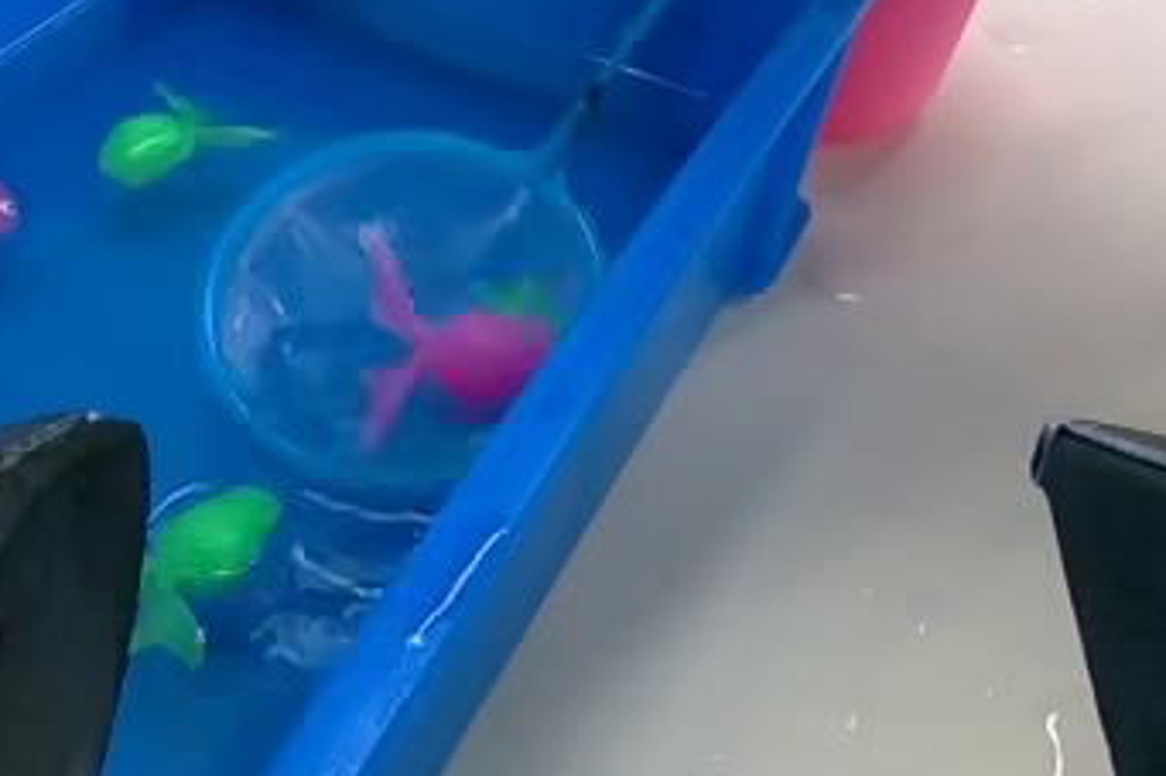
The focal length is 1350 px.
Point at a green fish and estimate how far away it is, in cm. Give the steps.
Location: (206, 548)
Edge pixels: (153, 643), (239, 488)
Size in pixels = sqrt((239 - 153)**2 + (643 - 488)**2) = 177 px
True size ~ 3.0 cm
Distance from the camera = focal length * true size / size in pixels = 1350 * 3.0 / 177 = 22.9 cm
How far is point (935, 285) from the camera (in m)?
0.333
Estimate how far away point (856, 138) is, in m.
0.363
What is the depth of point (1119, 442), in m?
0.089
